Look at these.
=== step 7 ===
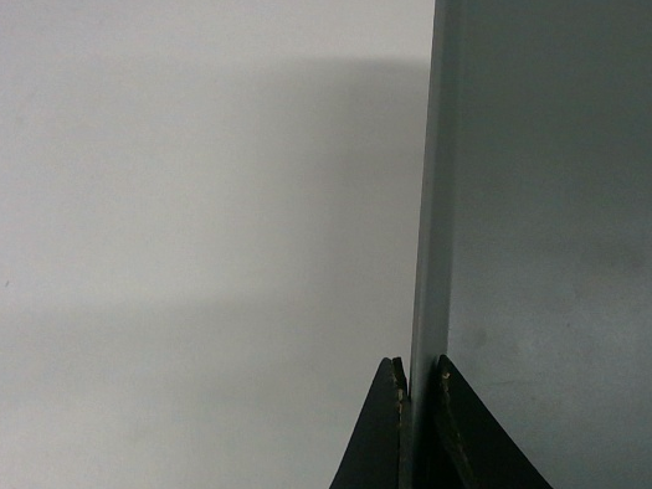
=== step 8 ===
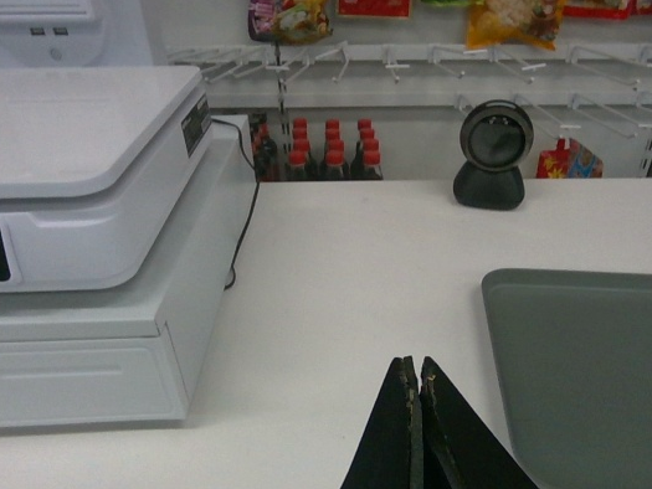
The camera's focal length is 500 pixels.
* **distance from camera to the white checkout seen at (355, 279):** 52.4 cm
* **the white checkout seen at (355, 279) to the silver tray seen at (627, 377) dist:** 26.4 cm
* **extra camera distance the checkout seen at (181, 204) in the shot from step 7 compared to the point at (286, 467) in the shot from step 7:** 3.7 cm
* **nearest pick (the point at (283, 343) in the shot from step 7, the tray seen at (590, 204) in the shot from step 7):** the tray seen at (590, 204) in the shot from step 7
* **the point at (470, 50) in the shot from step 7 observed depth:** 12.5 cm
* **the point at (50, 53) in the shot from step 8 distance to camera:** 56.8 cm
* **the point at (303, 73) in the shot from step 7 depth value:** 23.8 cm
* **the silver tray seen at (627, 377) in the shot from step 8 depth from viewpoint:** 38.3 cm
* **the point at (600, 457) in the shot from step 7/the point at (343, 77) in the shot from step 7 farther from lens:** the point at (343, 77) in the shot from step 7
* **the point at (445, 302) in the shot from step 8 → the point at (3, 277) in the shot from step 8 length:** 35.3 cm
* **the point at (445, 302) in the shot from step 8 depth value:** 48.2 cm
